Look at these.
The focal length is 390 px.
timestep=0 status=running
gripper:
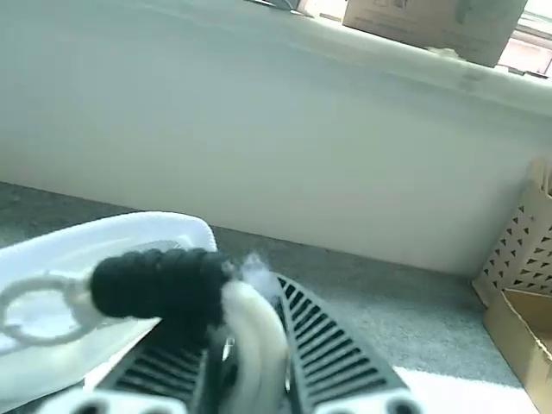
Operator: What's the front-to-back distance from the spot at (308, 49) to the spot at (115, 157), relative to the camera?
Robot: 7.7 cm
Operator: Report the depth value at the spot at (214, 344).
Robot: 9.4 cm
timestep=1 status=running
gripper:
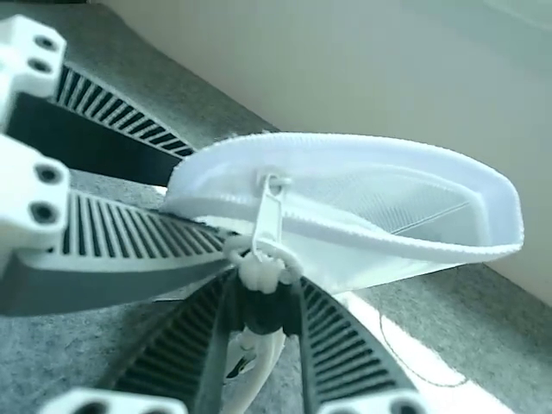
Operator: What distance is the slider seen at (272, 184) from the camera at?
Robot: 11.6 cm
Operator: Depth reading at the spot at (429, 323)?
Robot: 35.6 cm
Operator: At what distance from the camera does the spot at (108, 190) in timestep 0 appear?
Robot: 48.9 cm
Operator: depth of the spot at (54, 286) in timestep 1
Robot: 7.9 cm
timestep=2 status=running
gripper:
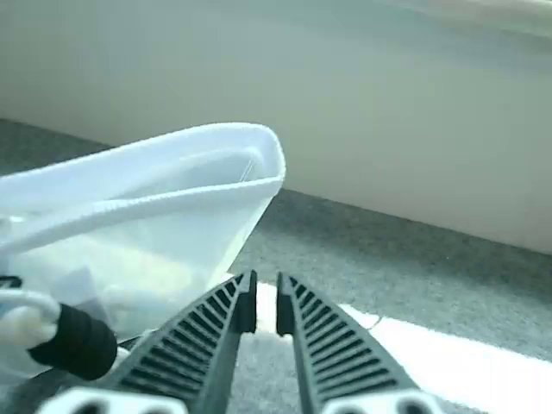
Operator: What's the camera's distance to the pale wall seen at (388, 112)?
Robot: 43.2 cm
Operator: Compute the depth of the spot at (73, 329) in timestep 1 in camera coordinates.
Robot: 24.3 cm
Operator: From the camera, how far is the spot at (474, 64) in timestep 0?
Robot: 40.6 cm
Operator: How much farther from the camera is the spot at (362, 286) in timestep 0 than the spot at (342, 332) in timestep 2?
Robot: 37.8 cm
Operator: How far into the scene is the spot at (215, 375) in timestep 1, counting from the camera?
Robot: 9.1 cm
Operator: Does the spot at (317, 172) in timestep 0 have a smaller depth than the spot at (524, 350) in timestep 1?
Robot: no
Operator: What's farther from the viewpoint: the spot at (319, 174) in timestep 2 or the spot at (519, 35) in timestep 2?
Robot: the spot at (319, 174) in timestep 2
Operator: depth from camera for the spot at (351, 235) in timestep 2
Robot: 44.8 cm
